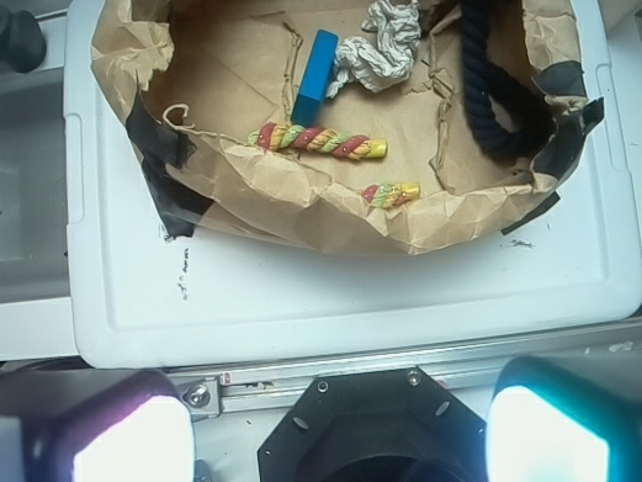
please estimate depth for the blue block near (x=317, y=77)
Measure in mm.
Depth: 256 millimeters.

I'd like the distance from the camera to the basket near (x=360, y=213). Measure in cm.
It's roughly 17.7 centimeters from the lens.

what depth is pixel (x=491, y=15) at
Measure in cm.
Looks like 26.3 centimeters.

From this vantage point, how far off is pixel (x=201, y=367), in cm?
The camera is 28.8 centimeters from pixel (x=201, y=367).

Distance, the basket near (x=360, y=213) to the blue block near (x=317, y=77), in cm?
Best guess: 12.2 centimeters.

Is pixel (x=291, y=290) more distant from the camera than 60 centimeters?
no

